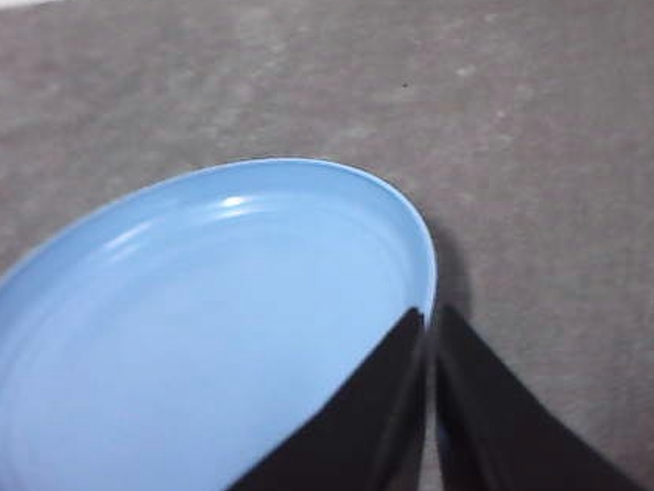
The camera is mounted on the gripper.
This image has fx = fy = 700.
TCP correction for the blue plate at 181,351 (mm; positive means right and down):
[-101, 104]
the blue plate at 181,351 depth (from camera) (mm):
288
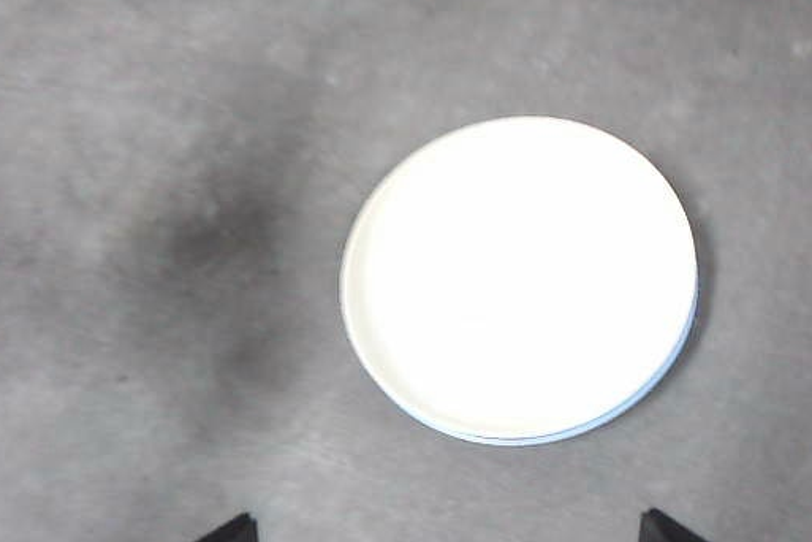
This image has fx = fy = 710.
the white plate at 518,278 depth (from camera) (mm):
435
